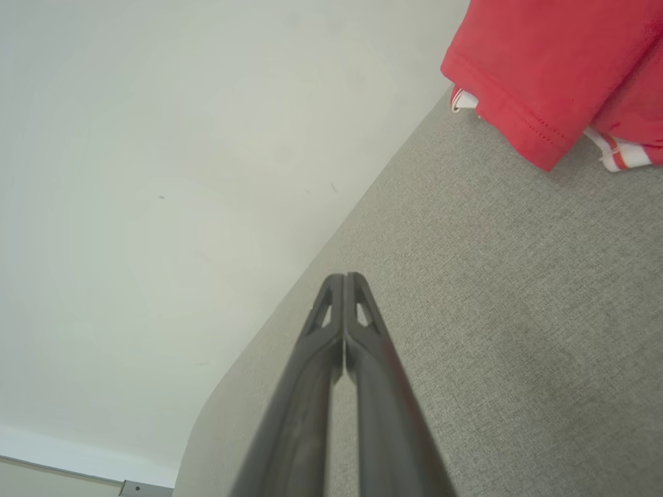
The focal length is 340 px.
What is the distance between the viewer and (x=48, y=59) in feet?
1.629

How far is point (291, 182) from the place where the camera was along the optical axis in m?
0.620

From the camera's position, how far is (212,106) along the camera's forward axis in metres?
0.563

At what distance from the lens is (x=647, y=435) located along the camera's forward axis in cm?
11.1

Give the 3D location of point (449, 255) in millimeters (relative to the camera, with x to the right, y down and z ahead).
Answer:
(91, 5, 256)

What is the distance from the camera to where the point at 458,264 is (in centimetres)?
24.1

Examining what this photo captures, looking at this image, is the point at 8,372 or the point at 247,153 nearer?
the point at 247,153

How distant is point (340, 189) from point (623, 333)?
1.723 feet

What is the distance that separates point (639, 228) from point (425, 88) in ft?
1.546

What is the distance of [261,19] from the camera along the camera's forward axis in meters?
0.511

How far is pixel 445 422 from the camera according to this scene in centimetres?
18.5

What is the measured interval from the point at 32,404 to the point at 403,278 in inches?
40.33

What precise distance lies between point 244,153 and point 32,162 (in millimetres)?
320

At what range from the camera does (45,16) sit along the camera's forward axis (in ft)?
1.537

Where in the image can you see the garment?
(570,62)

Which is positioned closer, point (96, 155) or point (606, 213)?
point (606, 213)

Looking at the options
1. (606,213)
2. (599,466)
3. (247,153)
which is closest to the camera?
(599,466)

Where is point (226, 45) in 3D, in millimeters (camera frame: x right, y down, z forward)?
(-154, -297, 526)
